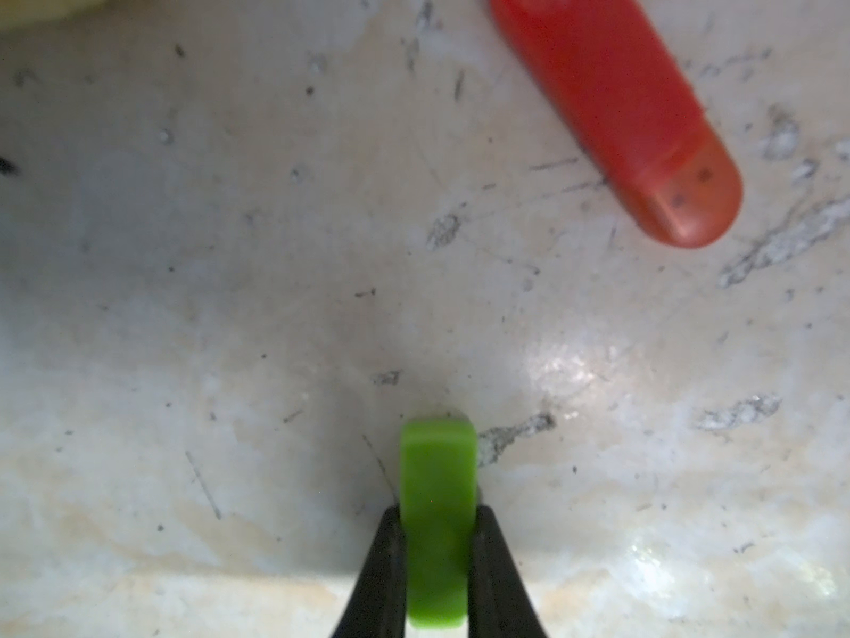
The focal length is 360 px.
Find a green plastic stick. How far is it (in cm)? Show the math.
Pixel: (436, 442)
Endpoints: (402, 523), (474, 523)
Apparent size = 474 - 402 = 72 px
True size ≈ 1.6 cm
Distance from the camera = focal length × true size / apparent size = 360 × 1.6 / 72 = 8.0 cm
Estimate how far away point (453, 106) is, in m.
0.064
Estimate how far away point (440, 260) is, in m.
0.072
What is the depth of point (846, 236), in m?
0.072
